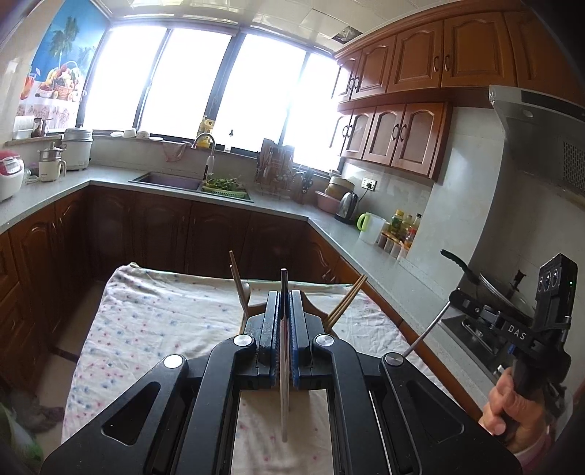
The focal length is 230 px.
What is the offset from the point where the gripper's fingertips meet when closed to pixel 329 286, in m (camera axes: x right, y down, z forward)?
(0.161, 0.120, 0.602)

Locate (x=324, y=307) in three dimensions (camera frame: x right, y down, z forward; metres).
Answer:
(0.126, 0.195, 0.628)

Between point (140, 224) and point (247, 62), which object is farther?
point (247, 62)

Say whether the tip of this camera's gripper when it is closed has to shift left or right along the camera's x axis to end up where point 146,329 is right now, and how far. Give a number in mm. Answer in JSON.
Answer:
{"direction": "left", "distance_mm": 269}

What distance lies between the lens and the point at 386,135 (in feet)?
3.828

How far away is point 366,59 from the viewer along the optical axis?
1164 mm

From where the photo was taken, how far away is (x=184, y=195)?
1173mm

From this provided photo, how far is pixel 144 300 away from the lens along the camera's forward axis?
0.435 m

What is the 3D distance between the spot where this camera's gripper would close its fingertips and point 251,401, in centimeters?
29.4

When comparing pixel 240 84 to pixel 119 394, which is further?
pixel 240 84

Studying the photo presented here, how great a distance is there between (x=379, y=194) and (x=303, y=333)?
1.717m

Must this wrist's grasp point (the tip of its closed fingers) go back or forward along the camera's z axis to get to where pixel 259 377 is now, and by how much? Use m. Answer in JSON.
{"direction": "back", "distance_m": 0.064}

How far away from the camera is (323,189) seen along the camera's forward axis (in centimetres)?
191.8

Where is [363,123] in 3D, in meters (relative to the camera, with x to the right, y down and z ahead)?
(0.591, -0.831, 1.387)

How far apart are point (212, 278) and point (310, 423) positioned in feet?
1.414

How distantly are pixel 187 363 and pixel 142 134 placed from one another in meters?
1.990

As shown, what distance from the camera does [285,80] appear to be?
1680 mm

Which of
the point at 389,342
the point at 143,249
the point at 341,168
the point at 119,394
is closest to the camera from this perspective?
the point at 119,394

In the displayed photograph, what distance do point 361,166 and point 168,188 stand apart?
1557 millimetres

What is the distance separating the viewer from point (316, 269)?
4.014 ft

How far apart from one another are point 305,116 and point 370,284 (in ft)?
5.539

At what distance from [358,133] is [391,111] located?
0.365m

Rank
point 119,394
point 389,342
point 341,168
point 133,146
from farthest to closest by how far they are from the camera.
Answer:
point 341,168
point 133,146
point 389,342
point 119,394

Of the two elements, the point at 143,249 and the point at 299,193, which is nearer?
the point at 143,249

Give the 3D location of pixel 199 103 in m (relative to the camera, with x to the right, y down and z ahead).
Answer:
(-0.705, -1.170, 1.587)

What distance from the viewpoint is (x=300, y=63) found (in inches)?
64.23

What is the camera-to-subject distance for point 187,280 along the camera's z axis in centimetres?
55.6
